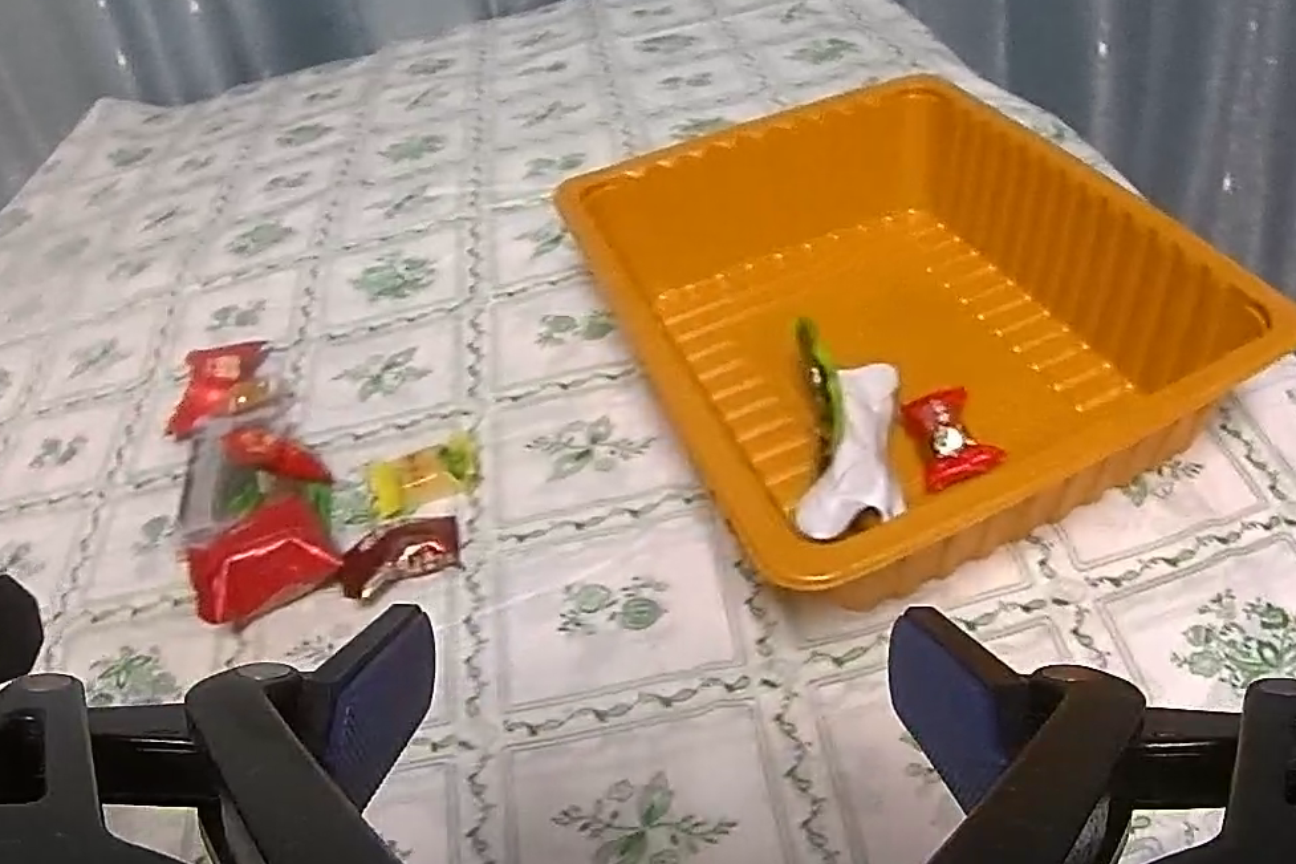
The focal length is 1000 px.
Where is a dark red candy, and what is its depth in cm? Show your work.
Position in the image: (398, 555)
Edge pixels: (336, 583), (458, 530)
Size in the image = √((458 − 336)² + (583 − 530)²) = 133 px
Physical size ≈ 5.4 cm
Distance = focal length × physical size ÷ size in the image = 1000 × 5.4 ÷ 133 = 40.6 cm
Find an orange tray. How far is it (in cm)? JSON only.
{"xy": [1170, 252], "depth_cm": 35.1}
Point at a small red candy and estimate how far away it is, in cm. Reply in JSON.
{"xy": [951, 439], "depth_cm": 36.3}
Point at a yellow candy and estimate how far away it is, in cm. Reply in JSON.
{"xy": [427, 471], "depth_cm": 41.1}
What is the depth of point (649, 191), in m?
0.476
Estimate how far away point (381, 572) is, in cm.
37.2
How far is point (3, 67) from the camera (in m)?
0.872
